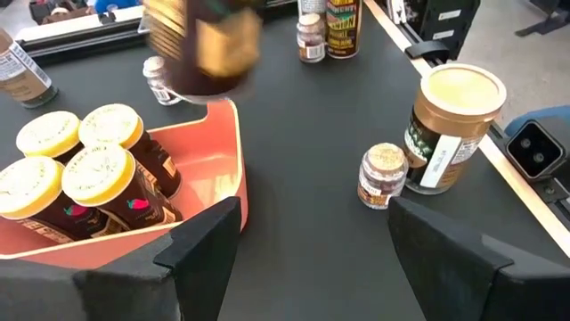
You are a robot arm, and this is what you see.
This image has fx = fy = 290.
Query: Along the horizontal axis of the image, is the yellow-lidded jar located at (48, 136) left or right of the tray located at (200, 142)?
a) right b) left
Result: b
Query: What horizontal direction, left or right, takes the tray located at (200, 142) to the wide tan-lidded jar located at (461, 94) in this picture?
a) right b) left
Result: a
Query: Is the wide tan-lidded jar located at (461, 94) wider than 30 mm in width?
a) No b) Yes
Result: b
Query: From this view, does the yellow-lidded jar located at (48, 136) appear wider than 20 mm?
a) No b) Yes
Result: b
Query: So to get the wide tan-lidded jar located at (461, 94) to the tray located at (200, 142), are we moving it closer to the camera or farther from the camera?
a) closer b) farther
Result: b
